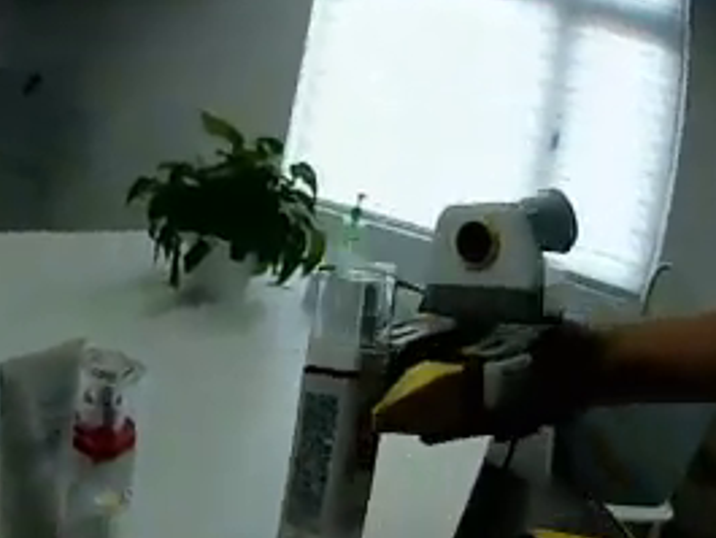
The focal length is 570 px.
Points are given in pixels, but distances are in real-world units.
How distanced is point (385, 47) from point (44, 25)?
7.481 ft

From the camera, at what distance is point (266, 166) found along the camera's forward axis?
111.0cm

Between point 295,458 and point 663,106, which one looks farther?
point 663,106

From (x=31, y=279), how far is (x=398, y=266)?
1788 millimetres

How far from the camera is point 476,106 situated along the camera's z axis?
2.44m

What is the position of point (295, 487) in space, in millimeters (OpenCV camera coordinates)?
(-21, 85, 212)

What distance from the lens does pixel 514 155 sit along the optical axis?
240.1 centimetres

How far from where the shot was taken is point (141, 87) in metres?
2.88

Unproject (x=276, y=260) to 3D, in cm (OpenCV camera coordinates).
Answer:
(-16.3, -1.6, 114.3)

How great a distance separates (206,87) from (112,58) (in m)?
0.71

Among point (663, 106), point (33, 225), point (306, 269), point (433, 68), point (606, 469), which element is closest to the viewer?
point (306, 269)

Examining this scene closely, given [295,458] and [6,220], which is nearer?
[295,458]

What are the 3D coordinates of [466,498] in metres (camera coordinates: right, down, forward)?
(0.131, 0.246, 0.590)

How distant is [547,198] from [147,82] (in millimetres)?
3005

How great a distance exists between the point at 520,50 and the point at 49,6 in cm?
290.7

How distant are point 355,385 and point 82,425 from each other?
0.534ft

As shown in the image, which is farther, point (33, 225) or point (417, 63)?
point (33, 225)

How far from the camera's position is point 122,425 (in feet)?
0.95

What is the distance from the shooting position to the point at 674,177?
2.13 metres

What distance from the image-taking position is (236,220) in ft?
3.47

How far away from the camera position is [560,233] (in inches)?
12.47

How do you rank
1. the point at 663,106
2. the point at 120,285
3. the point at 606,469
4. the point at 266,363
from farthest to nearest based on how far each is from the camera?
the point at 663,106 > the point at 606,469 > the point at 120,285 > the point at 266,363

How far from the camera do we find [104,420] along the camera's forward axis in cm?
27.8
